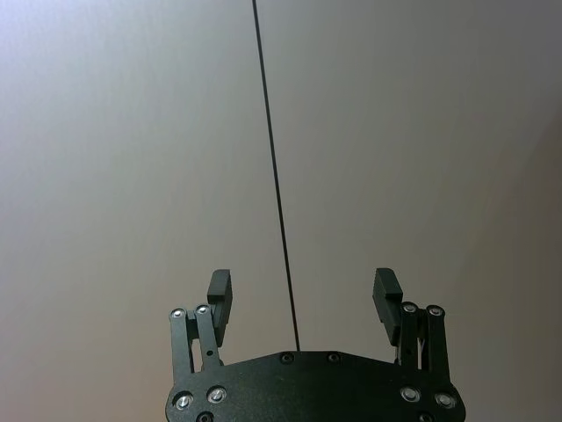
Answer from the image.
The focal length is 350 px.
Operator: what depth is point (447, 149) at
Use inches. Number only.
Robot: 17.7
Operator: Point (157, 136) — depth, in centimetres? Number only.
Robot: 39.8
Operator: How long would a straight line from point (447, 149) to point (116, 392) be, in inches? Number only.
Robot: 19.7
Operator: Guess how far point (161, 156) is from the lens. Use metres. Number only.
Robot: 0.398
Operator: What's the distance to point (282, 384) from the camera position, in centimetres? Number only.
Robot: 10.8
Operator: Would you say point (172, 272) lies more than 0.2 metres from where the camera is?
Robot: Yes.
